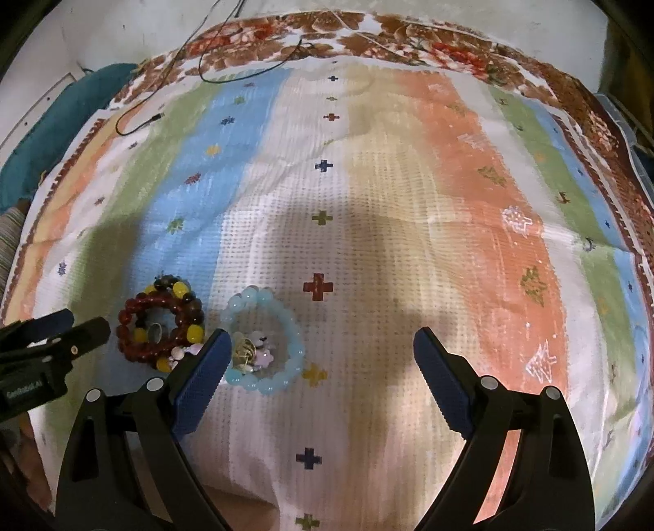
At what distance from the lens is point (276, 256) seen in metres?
0.181

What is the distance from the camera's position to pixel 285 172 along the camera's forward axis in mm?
220

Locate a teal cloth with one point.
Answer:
(61,135)

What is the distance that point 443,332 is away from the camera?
0.499 feet

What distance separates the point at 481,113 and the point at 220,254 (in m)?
0.418

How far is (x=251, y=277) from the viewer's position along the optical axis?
0.576 feet

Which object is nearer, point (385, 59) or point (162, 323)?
point (162, 323)

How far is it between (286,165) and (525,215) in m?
0.249

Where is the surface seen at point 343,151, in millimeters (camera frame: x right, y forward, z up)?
(16, 224, 111)

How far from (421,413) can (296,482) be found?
0.297 ft

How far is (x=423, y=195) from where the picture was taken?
0.200 meters

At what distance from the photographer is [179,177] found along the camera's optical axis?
233mm

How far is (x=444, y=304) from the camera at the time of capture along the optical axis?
0.524ft

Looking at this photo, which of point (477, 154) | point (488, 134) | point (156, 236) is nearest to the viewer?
point (156, 236)

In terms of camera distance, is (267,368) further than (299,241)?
No

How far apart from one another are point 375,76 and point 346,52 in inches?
6.10

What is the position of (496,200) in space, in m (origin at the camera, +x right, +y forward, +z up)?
(0.168, 0.201, 0.066)

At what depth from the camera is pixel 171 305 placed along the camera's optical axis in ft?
0.544
